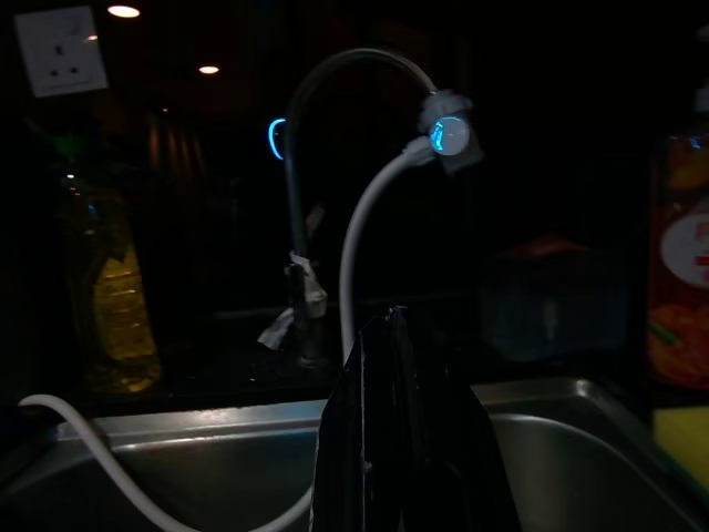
From where the picture was taken, the point at (x=202, y=430) is about 42.2 cm away.
Along the camera's viewing axis, the gooseneck faucet located at (x=317, y=73) is 38.1 cm out.
The point at (x=681, y=452) appears at a camera distance of 25.9 cm.
The point at (x=599, y=459) lies at roughly 34.4 cm from the camera.
The distance from the camera to the point at (x=647, y=423) is 33.8 cm.
